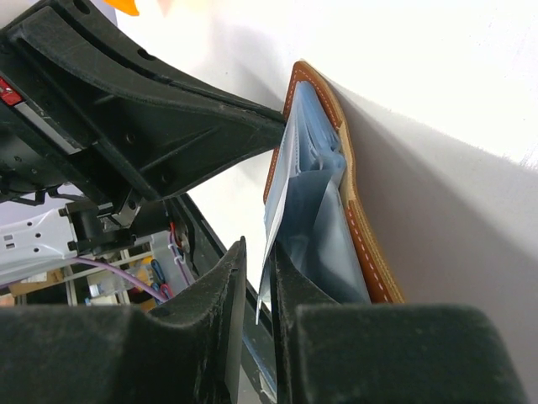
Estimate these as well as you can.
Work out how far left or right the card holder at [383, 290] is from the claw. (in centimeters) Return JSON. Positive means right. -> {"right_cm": 3.6}
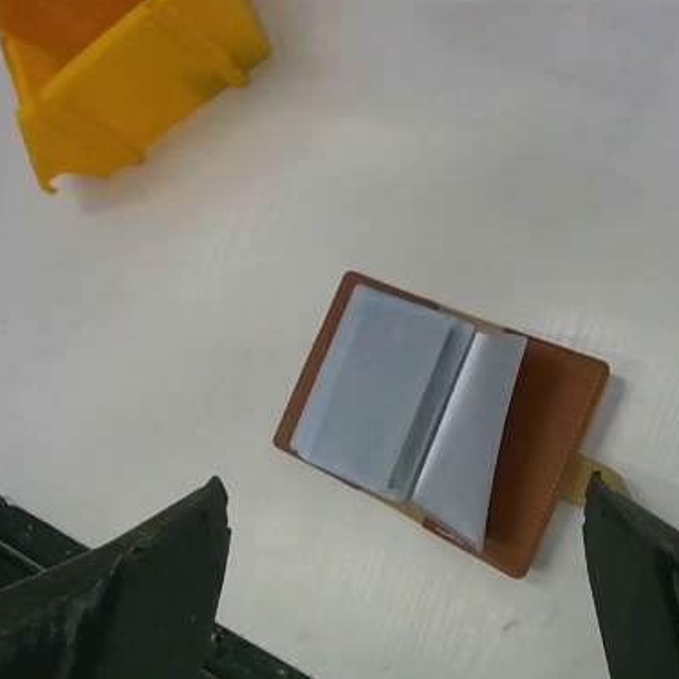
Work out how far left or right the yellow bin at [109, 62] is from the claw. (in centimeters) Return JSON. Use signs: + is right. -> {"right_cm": -17.0}
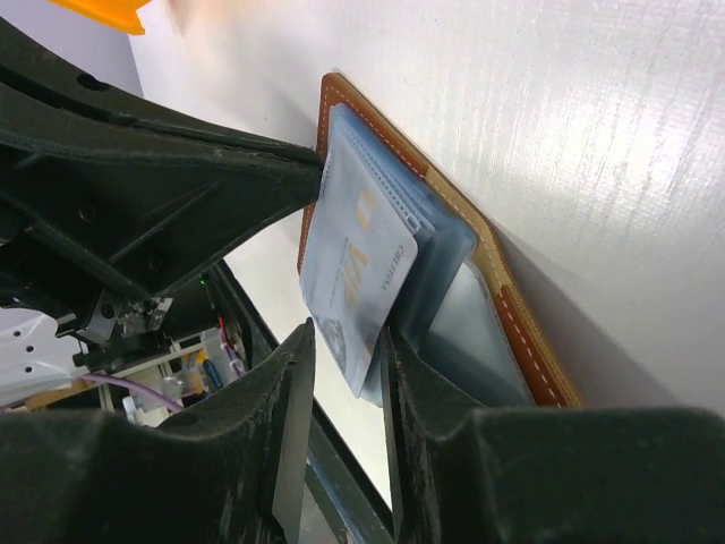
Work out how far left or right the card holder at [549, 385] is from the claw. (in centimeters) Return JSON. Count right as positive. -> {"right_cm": 4.8}
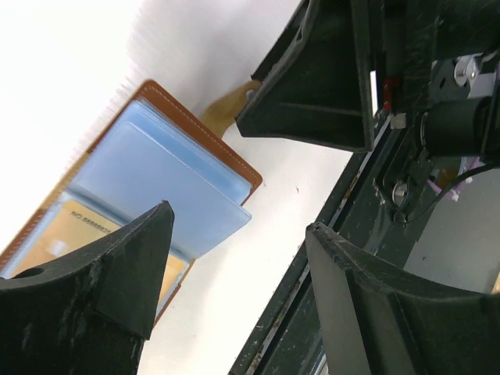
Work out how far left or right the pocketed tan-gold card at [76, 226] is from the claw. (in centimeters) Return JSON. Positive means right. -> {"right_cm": -9.7}
